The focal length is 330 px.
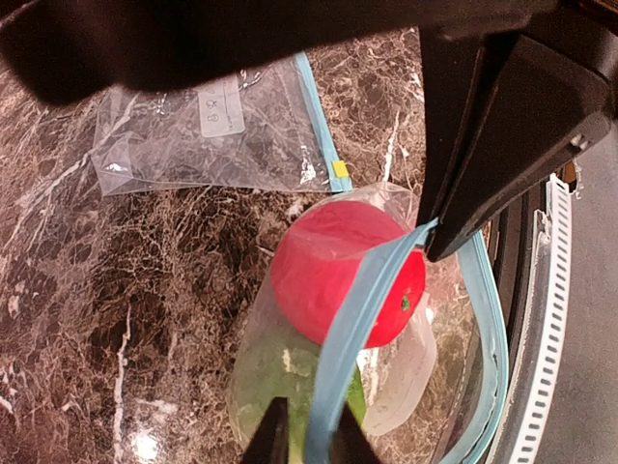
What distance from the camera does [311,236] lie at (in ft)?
0.474

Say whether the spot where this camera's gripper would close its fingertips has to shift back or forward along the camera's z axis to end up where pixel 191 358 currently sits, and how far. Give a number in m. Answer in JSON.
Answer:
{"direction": "forward", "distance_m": 0.100}

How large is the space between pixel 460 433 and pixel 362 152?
9.53 inches

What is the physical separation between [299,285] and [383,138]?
18.5cm

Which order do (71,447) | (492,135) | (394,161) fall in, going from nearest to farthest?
(492,135) → (71,447) → (394,161)

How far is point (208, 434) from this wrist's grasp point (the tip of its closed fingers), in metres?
0.129

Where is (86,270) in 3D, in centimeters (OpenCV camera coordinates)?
(-14.7, 2.5, 19.4)

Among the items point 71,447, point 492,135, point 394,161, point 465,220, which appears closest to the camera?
point 492,135

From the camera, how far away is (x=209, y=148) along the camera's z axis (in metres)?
0.239

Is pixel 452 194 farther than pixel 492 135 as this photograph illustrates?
Yes

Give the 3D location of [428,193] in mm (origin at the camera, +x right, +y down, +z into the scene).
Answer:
(38, -12, 93)

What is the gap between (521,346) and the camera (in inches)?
9.31

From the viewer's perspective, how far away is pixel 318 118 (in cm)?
25.6

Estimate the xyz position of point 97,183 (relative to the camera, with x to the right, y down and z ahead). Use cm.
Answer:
(-15.2, -3.7, 21.4)

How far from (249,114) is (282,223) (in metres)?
0.096

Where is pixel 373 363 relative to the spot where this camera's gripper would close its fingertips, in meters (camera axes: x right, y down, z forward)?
(0.045, 0.031, 0.110)

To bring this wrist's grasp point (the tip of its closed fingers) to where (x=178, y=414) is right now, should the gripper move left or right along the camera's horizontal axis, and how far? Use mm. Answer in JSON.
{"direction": "left", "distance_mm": 80}

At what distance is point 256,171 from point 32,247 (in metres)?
0.182

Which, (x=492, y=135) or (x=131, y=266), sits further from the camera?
(x=131, y=266)

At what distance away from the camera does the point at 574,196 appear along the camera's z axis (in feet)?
1.023

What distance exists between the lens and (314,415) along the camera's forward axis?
75 mm

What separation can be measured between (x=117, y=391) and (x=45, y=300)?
8.2 cm

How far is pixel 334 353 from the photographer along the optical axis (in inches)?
3.12

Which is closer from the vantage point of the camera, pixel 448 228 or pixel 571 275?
pixel 448 228

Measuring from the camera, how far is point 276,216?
0.233 metres

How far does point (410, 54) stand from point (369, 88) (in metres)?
0.093

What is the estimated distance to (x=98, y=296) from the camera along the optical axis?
0.628ft
